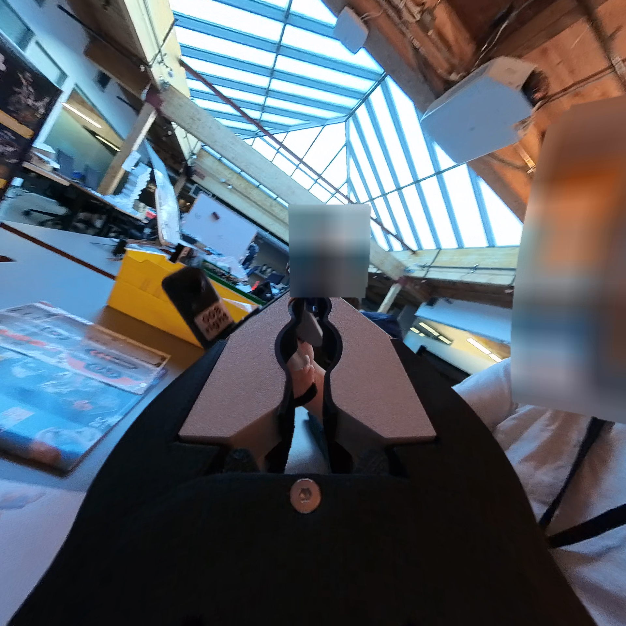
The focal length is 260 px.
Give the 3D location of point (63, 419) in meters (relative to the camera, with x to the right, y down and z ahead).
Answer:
(-0.186, 0.079, 0.196)

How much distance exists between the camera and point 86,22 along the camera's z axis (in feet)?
14.503

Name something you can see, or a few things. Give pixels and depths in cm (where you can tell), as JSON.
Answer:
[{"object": "table", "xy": [51, 267], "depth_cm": 46.3}, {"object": "yellow box", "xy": [145, 291], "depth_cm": 44.5}, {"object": "clear sleeve", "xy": [67, 369]}]

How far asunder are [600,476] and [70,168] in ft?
18.090

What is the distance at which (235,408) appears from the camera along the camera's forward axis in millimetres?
71

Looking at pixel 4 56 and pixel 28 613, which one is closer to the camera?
pixel 28 613

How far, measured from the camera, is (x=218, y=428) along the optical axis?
6.6 centimetres

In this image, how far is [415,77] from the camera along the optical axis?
2133 mm

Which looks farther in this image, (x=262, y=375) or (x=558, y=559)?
(x=558, y=559)

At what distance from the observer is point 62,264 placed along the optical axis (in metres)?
0.510

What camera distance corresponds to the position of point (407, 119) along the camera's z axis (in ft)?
16.207

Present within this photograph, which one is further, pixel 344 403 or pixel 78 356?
pixel 78 356

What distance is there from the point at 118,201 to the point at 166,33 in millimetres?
3114

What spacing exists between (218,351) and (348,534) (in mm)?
65

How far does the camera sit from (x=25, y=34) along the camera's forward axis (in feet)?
12.614

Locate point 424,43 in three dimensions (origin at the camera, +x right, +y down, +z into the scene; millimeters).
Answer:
(876, -2111, 2055)

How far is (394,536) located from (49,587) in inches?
2.27

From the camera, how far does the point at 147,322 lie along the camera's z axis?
459 mm
